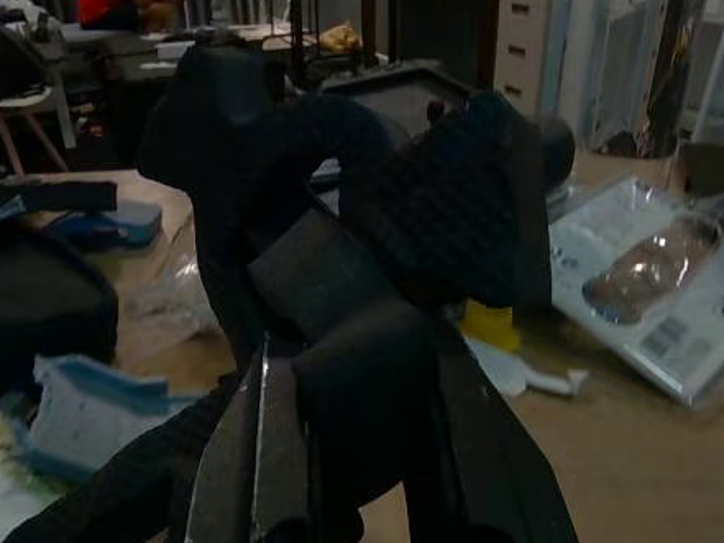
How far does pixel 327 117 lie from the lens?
0.109 m

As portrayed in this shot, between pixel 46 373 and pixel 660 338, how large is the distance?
24.9cm

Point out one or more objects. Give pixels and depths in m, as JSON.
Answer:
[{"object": "black foam-like scrap", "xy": [352, 207], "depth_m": 0.101}]

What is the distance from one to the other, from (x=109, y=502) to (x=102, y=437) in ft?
0.469

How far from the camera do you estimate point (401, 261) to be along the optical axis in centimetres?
9.5

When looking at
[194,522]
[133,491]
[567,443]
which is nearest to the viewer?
[194,522]

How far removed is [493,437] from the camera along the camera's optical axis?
78mm

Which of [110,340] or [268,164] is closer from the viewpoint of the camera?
[268,164]

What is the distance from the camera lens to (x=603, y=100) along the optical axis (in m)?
0.400

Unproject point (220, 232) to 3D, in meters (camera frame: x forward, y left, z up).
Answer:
(0.118, 0.025, 0.007)

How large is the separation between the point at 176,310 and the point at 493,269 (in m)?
0.254

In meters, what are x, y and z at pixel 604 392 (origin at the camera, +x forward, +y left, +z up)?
(0.291, -0.100, -0.050)

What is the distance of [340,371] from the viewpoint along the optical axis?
83mm

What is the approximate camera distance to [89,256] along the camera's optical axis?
393 mm

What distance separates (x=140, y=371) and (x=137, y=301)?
2.33 inches

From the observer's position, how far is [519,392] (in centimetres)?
29.1

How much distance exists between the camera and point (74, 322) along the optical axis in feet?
0.920

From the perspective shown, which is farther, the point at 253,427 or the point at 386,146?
the point at 386,146
